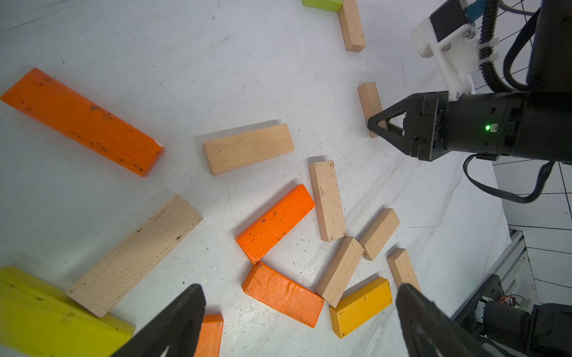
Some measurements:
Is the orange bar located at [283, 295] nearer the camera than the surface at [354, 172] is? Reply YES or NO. YES
